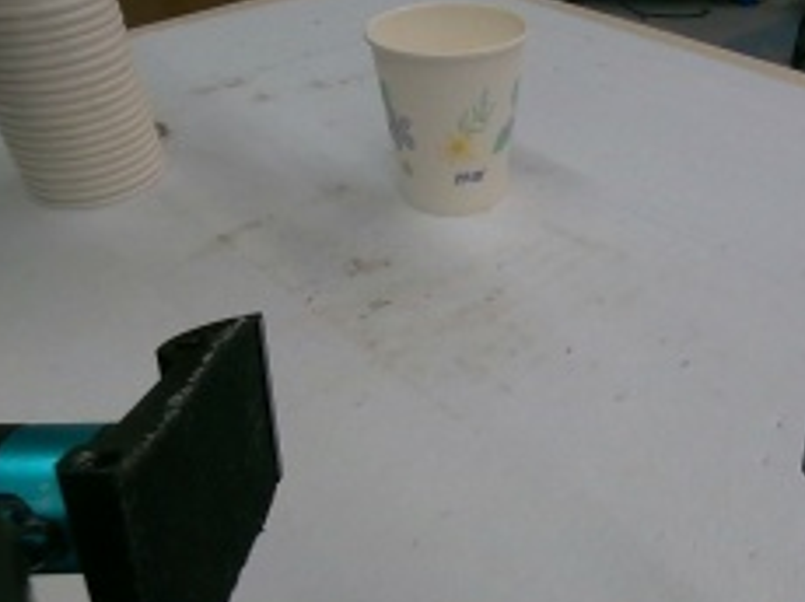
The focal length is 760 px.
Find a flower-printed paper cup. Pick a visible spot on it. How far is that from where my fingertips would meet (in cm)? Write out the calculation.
Where the fingertips would meet: at (542, 445), depth ≈ 11.2 cm
Flower-printed paper cup: at (453, 71), depth ≈ 32.3 cm
Ahead = object depth - fingertip depth = 32.3 - 11.2 = 21.1 cm
Right of the fingertips ≈ -2.1 cm
Down from the fingertips ≈ -14.7 cm
Distance = √(ahead² + right² + down²) = √(21.1² + (-2.1)² + (-14.7)²) = 25.8 cm
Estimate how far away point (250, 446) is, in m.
0.102
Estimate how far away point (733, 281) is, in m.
0.329
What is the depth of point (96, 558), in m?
0.070
